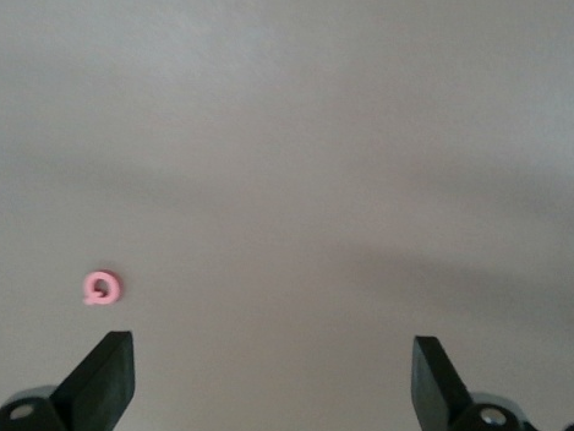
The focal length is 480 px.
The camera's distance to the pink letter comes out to 18 inches.
